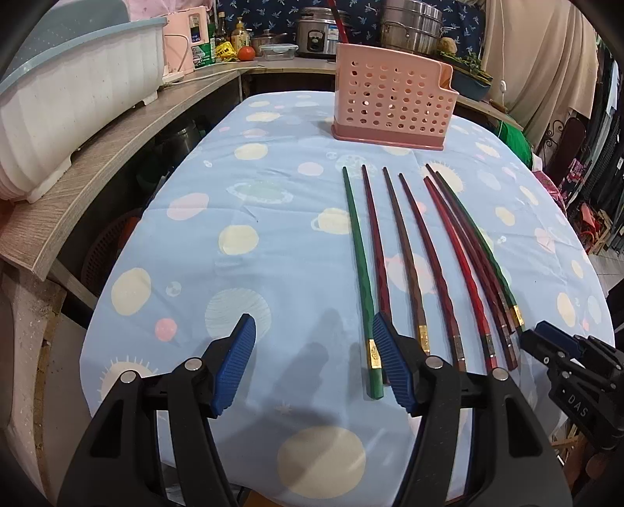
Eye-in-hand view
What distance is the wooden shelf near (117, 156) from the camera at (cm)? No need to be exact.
Approximately 18 cm
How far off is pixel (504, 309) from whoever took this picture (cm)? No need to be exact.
Approximately 16 cm
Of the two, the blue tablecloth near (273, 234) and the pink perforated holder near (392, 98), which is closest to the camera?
The blue tablecloth
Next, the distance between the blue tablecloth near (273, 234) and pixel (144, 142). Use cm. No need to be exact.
Approximately 22 cm
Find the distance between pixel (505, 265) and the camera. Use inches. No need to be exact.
Approximately 7 in
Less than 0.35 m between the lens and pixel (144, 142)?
Yes
